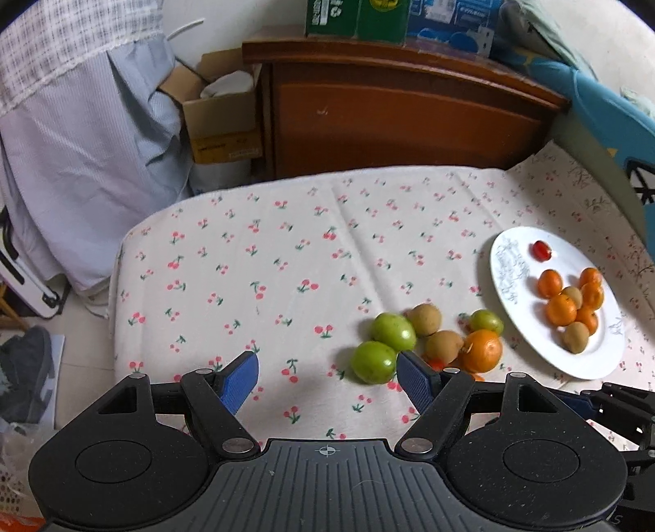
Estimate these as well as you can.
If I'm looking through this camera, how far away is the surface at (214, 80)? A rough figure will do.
Approximately 0.59 metres.
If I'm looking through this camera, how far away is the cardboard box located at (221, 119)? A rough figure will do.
Approximately 0.44 metres.
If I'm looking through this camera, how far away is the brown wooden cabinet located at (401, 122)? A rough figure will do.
Approximately 0.36 metres.
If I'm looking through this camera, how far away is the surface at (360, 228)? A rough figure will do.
Approximately 0.31 metres.
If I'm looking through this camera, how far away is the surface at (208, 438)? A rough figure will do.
Approximately 0.06 metres.
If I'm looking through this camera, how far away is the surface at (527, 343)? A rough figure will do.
Approximately 0.23 metres.
